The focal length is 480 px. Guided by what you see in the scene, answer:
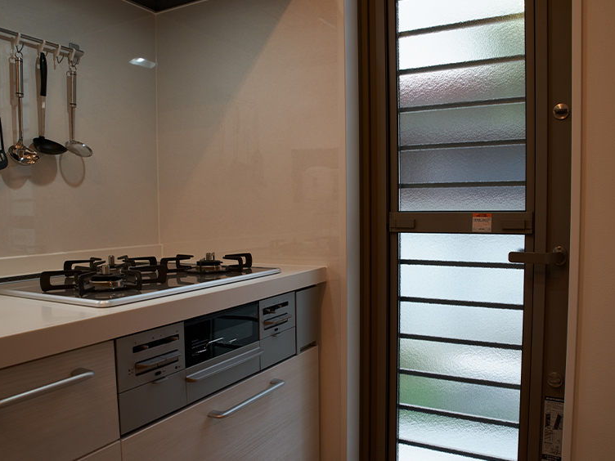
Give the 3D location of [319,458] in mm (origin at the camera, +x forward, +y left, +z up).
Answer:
(1652, -41, -794)

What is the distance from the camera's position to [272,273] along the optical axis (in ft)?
4.72

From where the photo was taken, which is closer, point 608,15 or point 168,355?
point 168,355

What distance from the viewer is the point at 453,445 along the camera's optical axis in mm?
1626

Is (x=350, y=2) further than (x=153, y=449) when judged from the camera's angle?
Yes

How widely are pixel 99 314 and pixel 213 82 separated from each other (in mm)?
1195

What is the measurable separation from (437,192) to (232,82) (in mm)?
856

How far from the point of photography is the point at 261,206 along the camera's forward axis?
1.74 meters

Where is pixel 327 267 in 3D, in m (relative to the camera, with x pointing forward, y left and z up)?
(1.63, -0.07, -0.13)

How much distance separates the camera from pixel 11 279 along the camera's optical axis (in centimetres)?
129

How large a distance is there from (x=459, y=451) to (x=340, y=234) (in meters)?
0.84

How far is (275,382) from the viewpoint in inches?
53.3

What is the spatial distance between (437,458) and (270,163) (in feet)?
3.92

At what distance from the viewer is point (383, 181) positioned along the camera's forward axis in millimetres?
1666

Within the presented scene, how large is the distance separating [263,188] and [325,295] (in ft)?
1.48

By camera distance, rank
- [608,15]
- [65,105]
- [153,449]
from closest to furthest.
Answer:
[153,449]
[608,15]
[65,105]

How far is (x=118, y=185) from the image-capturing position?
178 centimetres

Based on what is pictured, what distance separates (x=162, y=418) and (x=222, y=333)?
0.78 ft

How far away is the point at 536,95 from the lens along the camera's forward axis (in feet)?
4.76

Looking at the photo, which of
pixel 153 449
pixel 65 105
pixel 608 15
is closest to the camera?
pixel 153 449

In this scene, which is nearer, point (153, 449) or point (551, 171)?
point (153, 449)

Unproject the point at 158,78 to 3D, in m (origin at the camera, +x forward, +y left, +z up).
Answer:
(1.95, 0.61, 0.62)

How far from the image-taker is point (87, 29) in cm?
165
